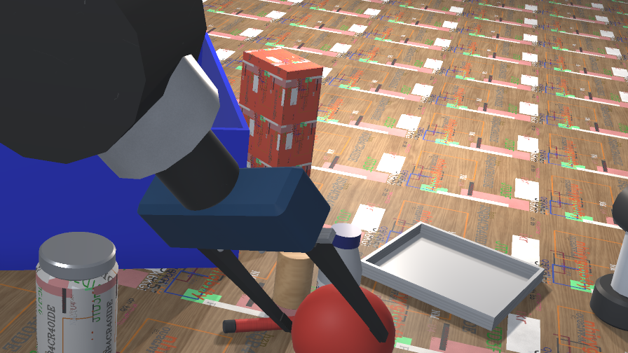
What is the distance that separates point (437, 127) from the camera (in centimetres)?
155.0

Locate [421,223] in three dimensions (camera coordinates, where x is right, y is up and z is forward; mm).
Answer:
(140, -61, 1145)

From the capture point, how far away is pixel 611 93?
1884mm

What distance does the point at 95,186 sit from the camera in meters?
0.940

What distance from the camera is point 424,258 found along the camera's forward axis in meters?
1.085

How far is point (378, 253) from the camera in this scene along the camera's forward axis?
105.8cm

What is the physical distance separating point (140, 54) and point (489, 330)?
2.152 feet

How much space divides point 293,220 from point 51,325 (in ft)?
1.120

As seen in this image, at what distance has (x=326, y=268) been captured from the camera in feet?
1.821

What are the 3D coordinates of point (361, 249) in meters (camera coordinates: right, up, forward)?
(0.059, -0.091, 1.095)

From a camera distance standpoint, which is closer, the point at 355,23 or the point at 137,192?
the point at 137,192

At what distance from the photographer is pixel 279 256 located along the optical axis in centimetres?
93.6

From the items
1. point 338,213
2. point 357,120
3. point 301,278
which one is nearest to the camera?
point 301,278

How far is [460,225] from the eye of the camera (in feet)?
3.915

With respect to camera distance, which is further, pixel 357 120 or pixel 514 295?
pixel 357 120

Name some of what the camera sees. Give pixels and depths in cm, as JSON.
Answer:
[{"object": "jar", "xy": [76, 294], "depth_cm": 73.7}, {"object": "cylinder", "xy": [292, 279], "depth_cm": 93.4}, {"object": "tray", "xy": [453, 274], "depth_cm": 105.7}, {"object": "box", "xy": [280, 107], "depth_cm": 120.5}]

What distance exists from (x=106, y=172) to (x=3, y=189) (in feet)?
0.348

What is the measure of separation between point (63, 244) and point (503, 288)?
20.68 inches
